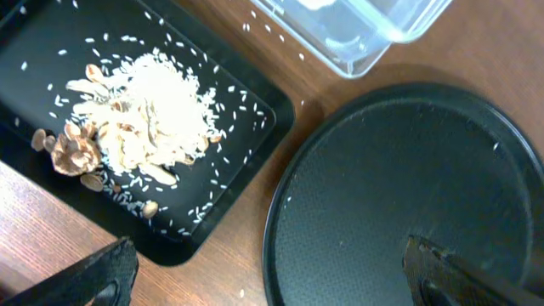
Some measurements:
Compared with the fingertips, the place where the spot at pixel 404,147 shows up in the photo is higher.
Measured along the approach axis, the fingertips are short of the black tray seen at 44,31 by 20.5 centimetres.
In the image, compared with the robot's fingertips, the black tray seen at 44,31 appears higher.
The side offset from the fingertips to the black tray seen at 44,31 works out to 21.1 centimetres to the left.
